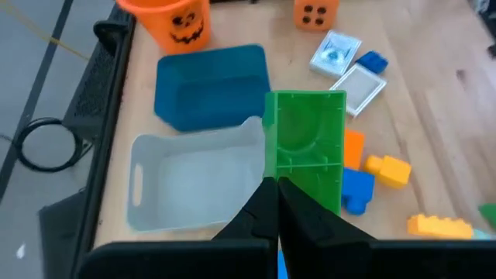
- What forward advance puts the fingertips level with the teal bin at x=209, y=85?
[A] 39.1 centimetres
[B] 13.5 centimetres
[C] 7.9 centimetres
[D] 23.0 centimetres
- [A]
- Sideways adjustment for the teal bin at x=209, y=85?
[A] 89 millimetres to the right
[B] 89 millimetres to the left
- [B]
